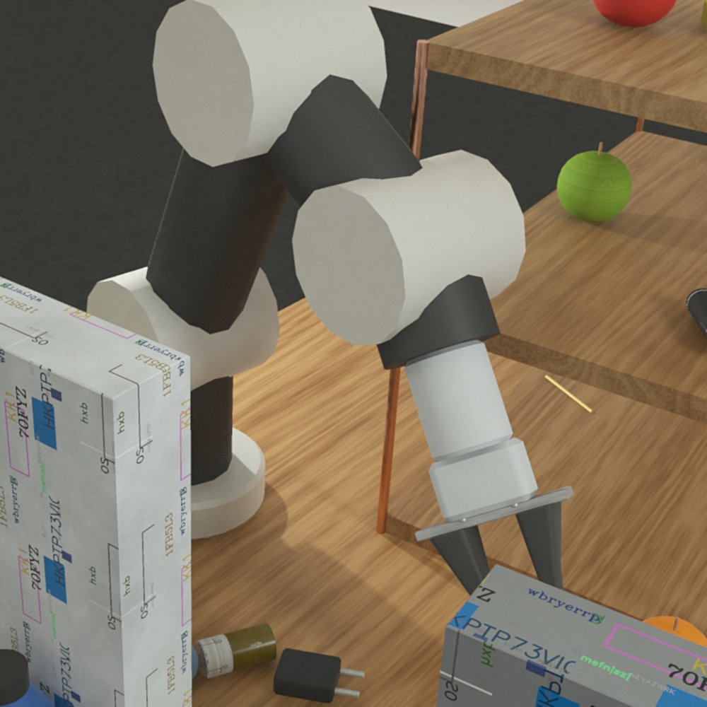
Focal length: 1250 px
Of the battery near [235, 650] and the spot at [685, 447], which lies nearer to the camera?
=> Looks like the battery near [235, 650].
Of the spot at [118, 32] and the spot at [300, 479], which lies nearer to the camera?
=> Looks like the spot at [300, 479].
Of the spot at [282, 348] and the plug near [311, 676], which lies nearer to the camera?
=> Looks like the plug near [311, 676].
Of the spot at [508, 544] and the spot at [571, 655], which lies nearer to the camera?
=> Looks like the spot at [571, 655].
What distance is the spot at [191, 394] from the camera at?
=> Approximately 94.3 cm.
